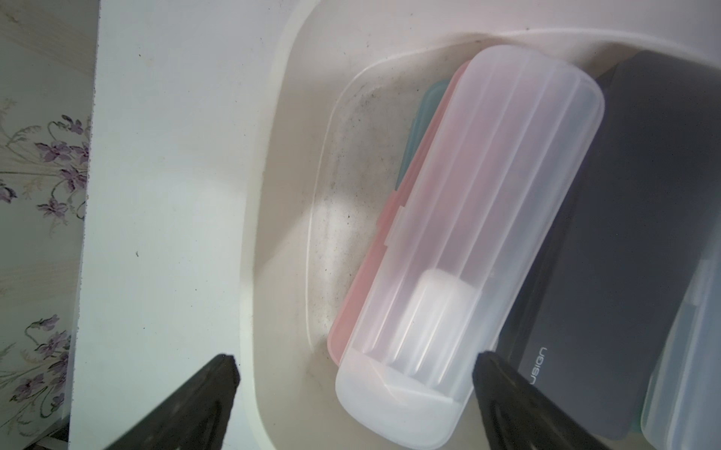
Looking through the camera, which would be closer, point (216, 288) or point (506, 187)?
point (506, 187)

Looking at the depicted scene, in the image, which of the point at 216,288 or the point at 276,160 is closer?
the point at 276,160

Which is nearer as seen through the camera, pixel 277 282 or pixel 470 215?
pixel 470 215

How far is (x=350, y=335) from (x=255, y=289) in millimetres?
62

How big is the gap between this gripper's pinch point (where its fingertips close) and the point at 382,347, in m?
0.057

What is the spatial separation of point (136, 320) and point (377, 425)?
239 mm

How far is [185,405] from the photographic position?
69 mm

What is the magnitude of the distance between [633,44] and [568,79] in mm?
51

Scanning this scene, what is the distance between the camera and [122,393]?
0.791 ft

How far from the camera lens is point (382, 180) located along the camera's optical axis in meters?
0.204

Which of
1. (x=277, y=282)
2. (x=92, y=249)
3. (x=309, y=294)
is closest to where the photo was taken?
(x=277, y=282)

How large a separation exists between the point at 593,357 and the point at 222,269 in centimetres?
26.9

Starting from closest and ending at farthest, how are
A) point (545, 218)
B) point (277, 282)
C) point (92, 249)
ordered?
point (545, 218), point (277, 282), point (92, 249)

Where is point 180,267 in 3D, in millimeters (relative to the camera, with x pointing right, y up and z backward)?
(-161, -39, -228)

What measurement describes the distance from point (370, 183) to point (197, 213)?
0.511 ft

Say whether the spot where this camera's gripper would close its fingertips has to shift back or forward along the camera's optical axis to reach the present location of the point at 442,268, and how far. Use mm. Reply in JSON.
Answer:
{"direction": "forward", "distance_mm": 49}

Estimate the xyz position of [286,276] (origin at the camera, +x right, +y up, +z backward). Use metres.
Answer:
(-0.049, -0.035, -0.173)

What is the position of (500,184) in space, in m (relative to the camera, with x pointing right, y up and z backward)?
(0.079, 0.019, -0.139)

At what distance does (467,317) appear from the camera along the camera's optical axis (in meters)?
0.143

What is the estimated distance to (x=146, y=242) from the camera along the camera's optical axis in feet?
0.759

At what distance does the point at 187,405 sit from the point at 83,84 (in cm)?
37.5

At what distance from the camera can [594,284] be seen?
0.142 metres

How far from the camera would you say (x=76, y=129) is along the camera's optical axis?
275 millimetres

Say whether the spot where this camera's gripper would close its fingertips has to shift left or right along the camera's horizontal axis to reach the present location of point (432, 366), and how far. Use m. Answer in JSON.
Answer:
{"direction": "right", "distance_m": 0.042}

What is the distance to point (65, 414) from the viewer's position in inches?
11.79

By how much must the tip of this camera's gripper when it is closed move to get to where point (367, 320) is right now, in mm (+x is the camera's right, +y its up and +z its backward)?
(6, -4, -53)

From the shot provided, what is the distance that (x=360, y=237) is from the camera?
8.18 inches
